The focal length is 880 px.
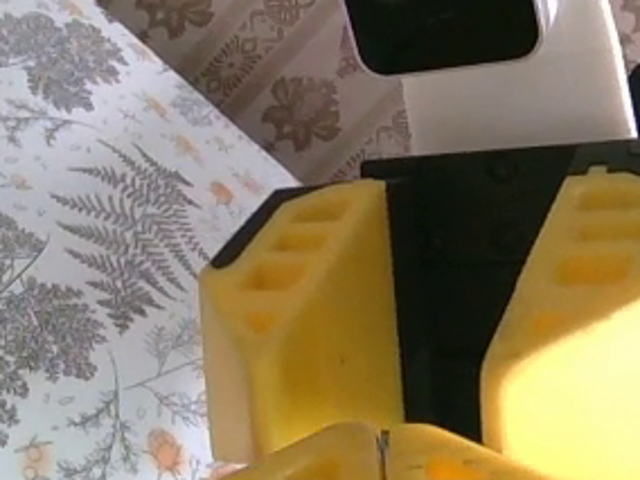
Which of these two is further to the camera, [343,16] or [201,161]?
[343,16]

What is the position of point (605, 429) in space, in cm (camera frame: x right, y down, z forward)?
(3.7, 2.4, 11.4)

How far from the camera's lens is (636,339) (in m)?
0.114

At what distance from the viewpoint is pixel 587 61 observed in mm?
183

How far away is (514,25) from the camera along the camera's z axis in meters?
0.178

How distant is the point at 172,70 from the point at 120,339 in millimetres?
281

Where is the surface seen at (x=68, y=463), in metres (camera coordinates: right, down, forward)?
(-0.105, 0.092, 0.384)

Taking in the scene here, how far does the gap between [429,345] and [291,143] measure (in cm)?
56.8

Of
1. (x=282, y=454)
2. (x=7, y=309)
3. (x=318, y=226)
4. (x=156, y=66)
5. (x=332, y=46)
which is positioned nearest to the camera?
(x=282, y=454)

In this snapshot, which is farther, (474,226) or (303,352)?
(474,226)

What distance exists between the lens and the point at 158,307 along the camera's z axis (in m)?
0.486

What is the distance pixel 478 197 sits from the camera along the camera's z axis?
0.612 feet

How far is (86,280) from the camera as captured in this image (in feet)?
1.510

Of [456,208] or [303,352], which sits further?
[456,208]

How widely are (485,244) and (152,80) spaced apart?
1.608 feet

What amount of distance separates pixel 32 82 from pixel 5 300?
17.6 cm

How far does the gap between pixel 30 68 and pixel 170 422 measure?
0.807 ft

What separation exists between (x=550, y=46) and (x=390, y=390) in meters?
0.080

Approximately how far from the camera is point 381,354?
170 mm

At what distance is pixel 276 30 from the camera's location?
2.321 feet

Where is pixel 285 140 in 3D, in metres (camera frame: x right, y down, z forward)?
(-0.029, -0.085, 0.750)

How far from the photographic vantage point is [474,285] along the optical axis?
0.622ft

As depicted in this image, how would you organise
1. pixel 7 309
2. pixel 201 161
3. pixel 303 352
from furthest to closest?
1. pixel 201 161
2. pixel 7 309
3. pixel 303 352
